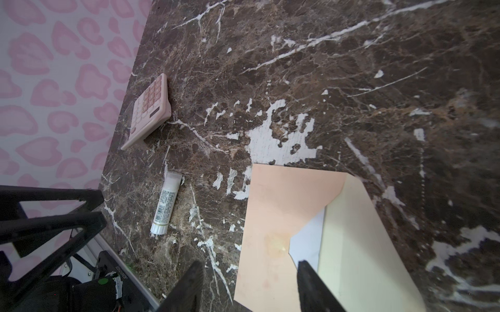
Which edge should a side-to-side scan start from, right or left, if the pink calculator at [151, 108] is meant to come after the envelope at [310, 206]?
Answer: Right.
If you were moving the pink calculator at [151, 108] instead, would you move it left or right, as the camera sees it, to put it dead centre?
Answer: Right.
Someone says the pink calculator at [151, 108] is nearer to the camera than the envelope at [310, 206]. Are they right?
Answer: No.
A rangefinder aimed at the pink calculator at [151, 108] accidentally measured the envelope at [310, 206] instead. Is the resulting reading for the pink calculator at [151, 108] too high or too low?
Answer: Too low.
